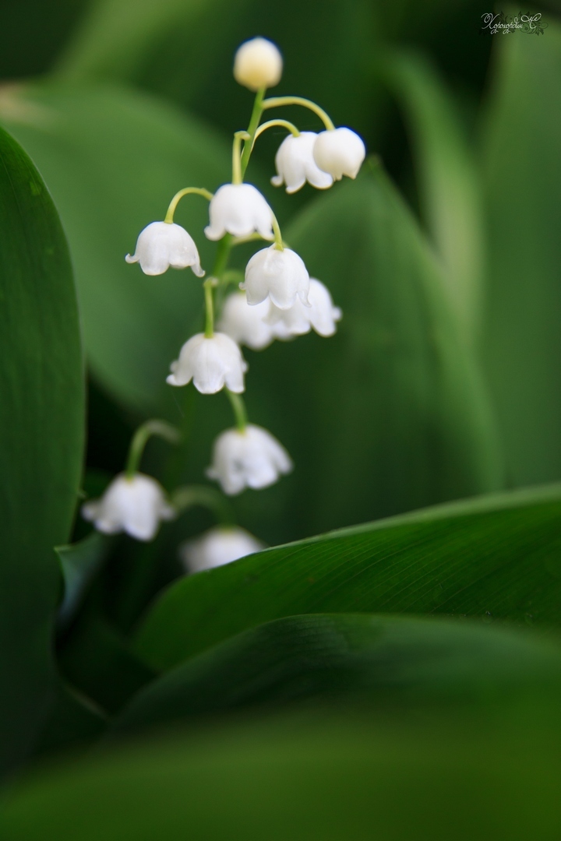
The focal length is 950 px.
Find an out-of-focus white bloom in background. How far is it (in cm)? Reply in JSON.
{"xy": [129, 507], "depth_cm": 10.4}
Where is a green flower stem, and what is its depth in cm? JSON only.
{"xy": [252, 128], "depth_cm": 9.1}
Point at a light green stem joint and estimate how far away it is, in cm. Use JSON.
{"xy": [143, 439], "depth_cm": 10.7}
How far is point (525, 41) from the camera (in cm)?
14.5
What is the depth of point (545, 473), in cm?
13.7
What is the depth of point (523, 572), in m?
0.088
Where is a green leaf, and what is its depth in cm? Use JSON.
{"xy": [366, 380], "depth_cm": 11.7}
